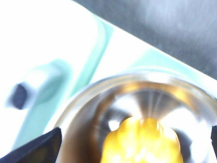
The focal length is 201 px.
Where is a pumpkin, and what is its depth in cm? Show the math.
Position in the image: (142, 156)
Edges: (101, 154), (181, 154)
Apparent size = 181 − 101 = 80 px
Real size ≈ 7.2 cm
Depth = focal length × real size ÷ apparent size = 201 × 7.2 ÷ 80 = 18.1 cm
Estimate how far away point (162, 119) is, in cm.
18.8
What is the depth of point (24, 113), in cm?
16.0
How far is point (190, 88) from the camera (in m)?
0.151
